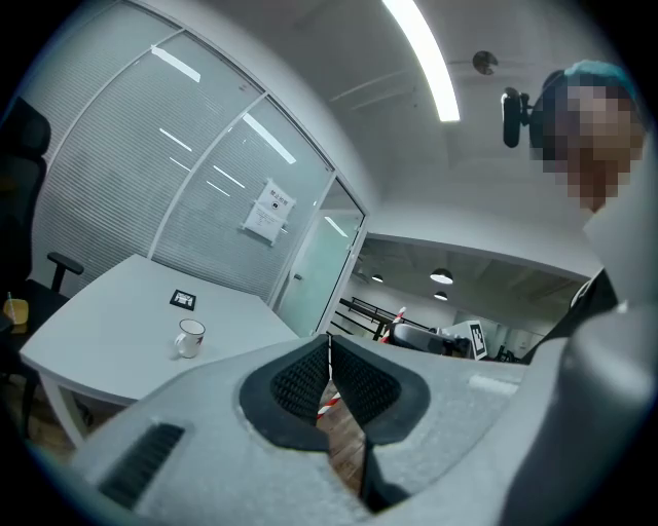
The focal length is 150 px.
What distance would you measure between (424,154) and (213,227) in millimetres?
3023

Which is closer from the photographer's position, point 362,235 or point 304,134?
point 304,134

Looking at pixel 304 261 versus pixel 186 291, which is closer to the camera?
pixel 186 291

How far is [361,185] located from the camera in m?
2.14

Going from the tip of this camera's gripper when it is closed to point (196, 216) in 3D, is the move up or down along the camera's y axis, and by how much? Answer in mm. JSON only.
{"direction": "up", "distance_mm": 373}

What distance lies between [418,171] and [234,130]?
9.278 ft

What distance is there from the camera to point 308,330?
7.223ft

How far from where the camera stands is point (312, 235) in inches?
92.99

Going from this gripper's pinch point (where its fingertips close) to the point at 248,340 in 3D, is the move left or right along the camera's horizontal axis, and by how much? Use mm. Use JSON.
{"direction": "left", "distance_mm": 362}

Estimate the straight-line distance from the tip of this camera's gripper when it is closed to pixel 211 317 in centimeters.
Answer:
75.4

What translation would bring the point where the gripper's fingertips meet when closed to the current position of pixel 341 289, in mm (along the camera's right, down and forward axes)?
(172, 375, 2170)

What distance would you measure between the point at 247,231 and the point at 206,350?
1.02m

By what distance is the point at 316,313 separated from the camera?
2235 millimetres

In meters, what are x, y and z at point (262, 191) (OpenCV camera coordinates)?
(-0.572, -0.590, 1.202)

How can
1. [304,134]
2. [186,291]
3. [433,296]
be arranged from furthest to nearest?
[433,296]
[304,134]
[186,291]

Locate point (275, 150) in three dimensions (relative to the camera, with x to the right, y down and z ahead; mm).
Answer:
(-491, -990, 1180)

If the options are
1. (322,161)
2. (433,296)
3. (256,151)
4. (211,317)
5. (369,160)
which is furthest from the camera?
(433,296)

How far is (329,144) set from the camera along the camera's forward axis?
1.57 m

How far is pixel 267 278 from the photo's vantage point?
144.3cm

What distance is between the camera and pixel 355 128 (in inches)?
70.85

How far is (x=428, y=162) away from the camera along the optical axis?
6.946ft

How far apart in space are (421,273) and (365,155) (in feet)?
17.29

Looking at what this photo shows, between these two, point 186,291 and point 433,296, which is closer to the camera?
point 186,291

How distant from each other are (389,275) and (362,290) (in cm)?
134.1

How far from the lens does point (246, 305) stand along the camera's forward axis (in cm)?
95.3

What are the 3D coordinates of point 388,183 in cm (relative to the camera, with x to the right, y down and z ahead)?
(112.1, -148.9, 270.6)

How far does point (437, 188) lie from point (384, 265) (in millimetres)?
4124
